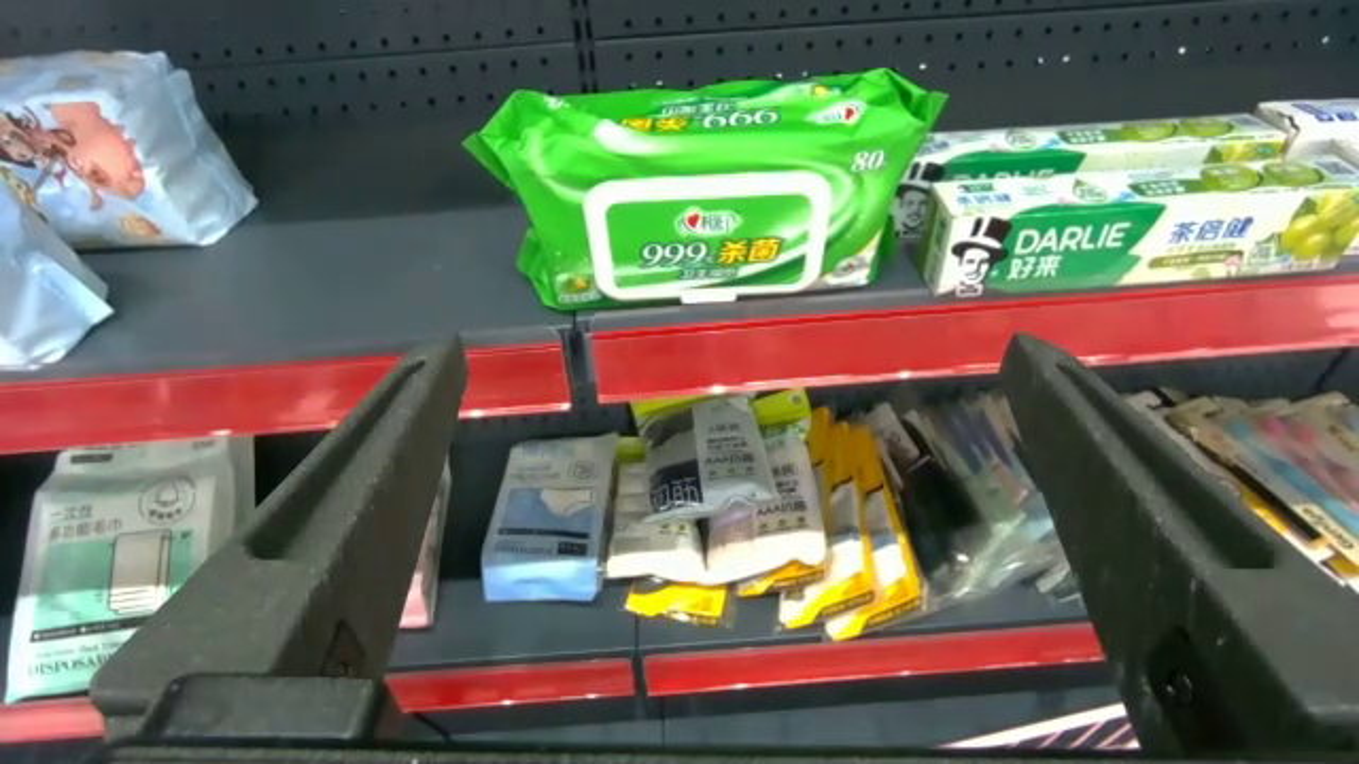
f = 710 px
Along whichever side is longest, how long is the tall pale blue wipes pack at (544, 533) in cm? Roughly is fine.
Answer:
~18 cm
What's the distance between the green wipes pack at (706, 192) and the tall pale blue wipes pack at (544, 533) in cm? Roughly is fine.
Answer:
~49 cm
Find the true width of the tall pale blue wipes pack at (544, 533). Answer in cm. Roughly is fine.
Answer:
~12 cm
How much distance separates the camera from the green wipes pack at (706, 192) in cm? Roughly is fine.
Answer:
~32 cm
